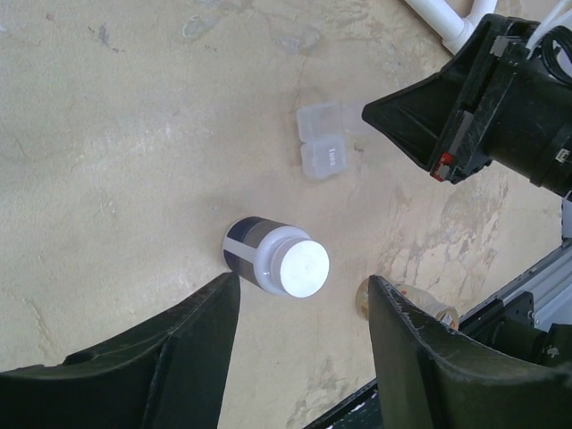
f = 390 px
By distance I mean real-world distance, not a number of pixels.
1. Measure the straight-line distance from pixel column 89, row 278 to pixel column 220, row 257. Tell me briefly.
roughly 92 mm
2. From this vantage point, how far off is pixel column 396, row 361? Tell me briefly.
I'd estimate 93 mm.
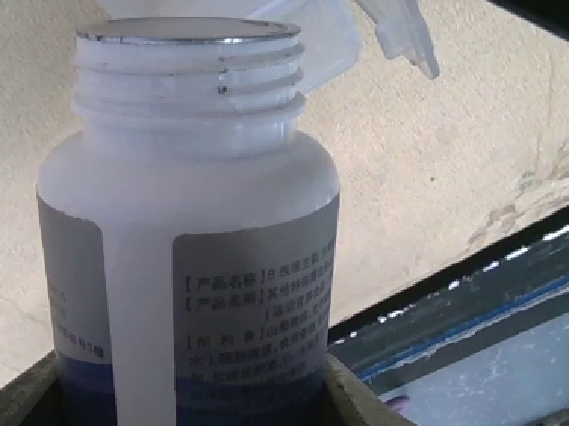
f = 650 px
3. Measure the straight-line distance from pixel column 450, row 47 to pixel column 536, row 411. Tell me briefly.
roughly 536 mm
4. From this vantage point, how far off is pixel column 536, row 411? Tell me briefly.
I'd estimate 635 mm.
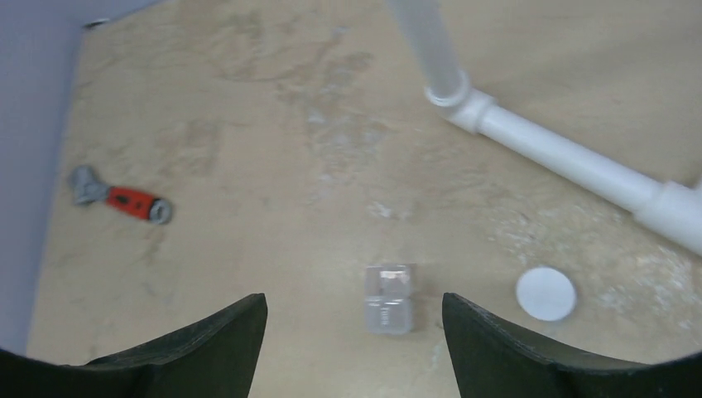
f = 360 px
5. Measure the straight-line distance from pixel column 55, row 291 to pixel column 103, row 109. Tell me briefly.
roughly 306 mm
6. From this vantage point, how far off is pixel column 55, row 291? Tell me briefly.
I'd estimate 570 mm.
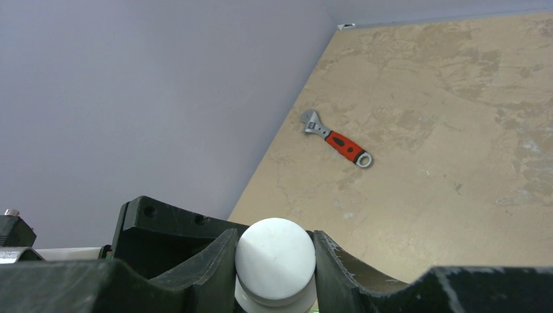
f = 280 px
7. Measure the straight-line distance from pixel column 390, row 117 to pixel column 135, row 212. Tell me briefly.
roughly 527 mm
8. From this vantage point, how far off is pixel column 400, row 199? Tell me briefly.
I'd estimate 492 mm.
